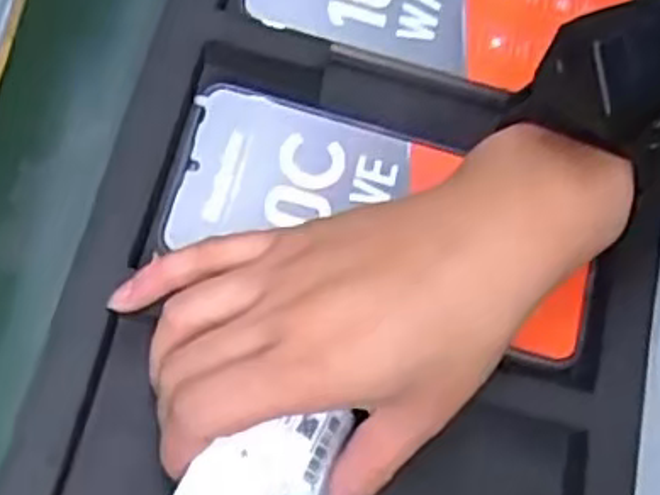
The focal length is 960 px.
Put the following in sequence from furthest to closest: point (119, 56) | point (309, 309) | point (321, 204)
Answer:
point (119, 56) > point (321, 204) > point (309, 309)

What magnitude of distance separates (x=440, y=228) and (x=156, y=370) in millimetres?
110

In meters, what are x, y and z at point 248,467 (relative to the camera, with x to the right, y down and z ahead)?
(-0.027, 0.074, 0.320)

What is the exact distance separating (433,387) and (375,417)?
0.085 ft

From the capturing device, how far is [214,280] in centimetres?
33.6

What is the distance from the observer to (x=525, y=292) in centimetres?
31.1

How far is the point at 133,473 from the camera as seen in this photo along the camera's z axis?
0.36 metres

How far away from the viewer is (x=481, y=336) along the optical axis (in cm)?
30.9

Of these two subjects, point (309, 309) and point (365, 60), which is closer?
point (309, 309)

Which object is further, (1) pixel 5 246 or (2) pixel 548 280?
(1) pixel 5 246

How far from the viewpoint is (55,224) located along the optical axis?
0.41 metres

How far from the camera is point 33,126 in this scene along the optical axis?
414 millimetres

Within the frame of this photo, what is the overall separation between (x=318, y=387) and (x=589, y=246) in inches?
3.99

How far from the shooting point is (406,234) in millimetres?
324

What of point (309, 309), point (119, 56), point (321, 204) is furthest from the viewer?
point (119, 56)

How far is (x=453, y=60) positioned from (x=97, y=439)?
0.21 meters

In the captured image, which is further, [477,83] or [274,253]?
[477,83]

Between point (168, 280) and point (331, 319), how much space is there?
0.07 m

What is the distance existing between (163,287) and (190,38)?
113 mm

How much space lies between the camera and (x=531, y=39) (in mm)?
418

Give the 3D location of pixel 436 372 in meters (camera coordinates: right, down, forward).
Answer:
(0.034, 0.040, 0.309)

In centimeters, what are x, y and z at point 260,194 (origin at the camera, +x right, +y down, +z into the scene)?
(-2.8, -2.1, 38.0)

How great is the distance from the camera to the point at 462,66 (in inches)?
16.19
